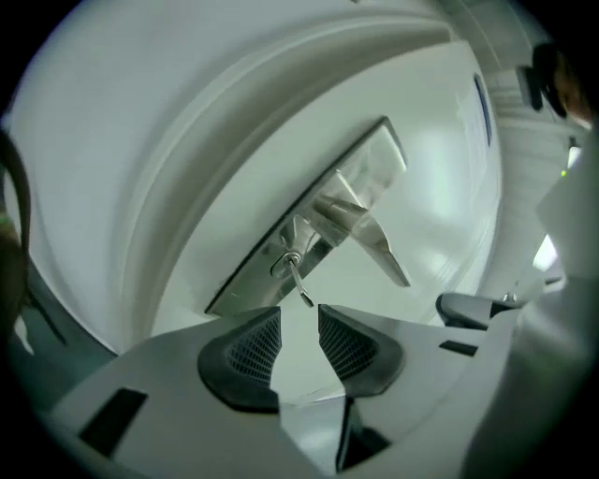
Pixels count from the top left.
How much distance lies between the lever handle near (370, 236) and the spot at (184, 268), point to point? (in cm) 18.9
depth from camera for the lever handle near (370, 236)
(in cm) 11.3
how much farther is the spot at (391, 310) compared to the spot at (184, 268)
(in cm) 19.3
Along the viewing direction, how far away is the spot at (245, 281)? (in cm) 14.6
